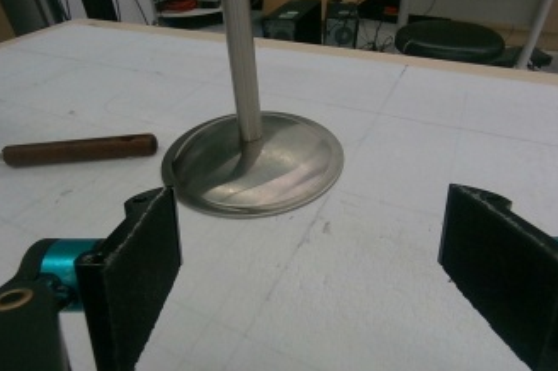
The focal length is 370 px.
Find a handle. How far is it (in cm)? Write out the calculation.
Pixel: (135, 145)
Edge pixels: (2, 157), (156, 143)
Size in the image = √((156 − 2)² + (157 − 143)²) = 155 px
Physical size ≈ 12.6 cm
Distance = focal length × physical size ÷ size in the image = 370 × 12.6 ÷ 155 = 30.1 cm
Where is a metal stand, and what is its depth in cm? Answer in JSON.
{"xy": [256, 162], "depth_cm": 28.2}
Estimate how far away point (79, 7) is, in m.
1.324
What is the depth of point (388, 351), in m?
0.175
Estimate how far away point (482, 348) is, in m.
0.174
